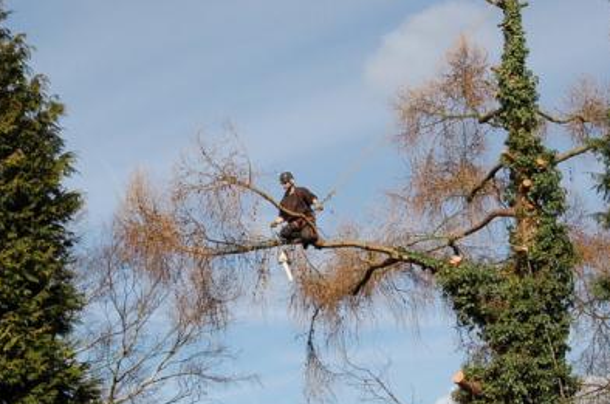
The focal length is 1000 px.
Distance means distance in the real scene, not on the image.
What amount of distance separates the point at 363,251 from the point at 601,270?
3.37 metres

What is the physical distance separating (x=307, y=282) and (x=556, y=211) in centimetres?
351

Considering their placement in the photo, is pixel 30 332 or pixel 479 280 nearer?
pixel 30 332

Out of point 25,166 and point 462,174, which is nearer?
point 25,166

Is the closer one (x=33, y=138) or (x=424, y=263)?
(x=33, y=138)

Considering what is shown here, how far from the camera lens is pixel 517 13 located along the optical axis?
12.7 m

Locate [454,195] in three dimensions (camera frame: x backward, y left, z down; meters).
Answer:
(-14.04, -2.09, -0.09)

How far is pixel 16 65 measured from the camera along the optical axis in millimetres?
10422

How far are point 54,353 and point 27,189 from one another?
1677mm

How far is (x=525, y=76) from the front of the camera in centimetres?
1254

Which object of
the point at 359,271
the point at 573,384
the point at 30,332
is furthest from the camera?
the point at 359,271

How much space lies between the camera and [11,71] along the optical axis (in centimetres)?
1039

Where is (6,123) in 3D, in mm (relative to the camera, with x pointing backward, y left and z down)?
(-9997, 2962, -784)

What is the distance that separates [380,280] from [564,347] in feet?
9.81

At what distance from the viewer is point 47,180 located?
33.1 feet

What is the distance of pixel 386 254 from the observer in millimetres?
13274

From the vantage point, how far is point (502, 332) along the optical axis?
451 inches

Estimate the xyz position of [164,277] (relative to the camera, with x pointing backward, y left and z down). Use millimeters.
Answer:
(-13304, 1862, 1009)

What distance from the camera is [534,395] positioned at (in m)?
11.2

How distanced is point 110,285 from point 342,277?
7404 millimetres

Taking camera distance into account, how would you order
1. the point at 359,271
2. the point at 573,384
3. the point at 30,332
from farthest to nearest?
1. the point at 359,271
2. the point at 573,384
3. the point at 30,332

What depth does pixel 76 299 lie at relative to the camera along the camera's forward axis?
32.3ft

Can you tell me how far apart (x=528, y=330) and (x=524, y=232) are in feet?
4.29
